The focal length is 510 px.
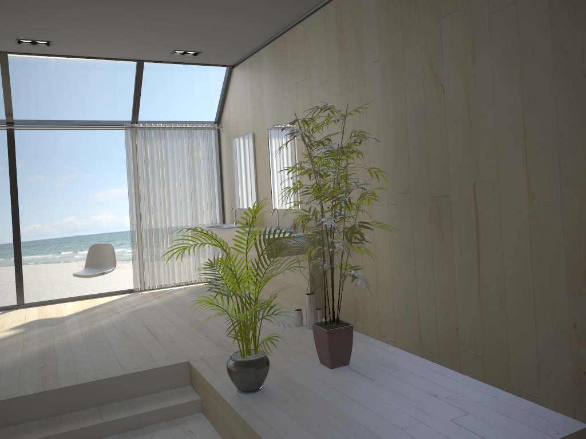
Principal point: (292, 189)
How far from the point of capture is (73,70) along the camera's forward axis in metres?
15.5

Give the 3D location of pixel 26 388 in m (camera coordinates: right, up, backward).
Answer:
(-1.72, -1.29, -3.26)

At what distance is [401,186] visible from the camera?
3.51m

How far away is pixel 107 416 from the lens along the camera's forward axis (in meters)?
3.17

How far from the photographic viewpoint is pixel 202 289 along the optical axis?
20.6ft

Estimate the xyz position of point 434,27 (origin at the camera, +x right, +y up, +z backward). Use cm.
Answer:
(88, 101, -315)

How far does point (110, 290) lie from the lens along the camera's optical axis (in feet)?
51.9

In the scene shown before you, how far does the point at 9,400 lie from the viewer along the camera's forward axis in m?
3.10

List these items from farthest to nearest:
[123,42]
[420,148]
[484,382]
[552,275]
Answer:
[123,42] → [420,148] → [484,382] → [552,275]

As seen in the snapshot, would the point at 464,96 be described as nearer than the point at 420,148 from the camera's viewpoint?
Yes

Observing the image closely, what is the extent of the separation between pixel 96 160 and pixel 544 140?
49.7 ft

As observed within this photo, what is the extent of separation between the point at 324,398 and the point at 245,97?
3.95 meters

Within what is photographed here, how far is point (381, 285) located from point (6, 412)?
259cm

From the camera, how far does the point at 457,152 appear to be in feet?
9.95

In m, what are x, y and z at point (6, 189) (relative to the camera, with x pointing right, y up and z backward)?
(-8.30, -0.01, -14.66)

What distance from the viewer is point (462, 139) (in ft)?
9.81

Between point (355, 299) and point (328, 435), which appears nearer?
point (328, 435)

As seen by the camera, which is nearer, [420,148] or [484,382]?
[484,382]

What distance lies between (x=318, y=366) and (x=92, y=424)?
56.3 inches

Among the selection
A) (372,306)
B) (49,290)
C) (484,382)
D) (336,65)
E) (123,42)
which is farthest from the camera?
(49,290)

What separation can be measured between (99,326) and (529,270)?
379cm

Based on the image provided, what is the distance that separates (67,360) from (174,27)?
3.00 meters

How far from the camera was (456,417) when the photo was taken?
8.29 feet
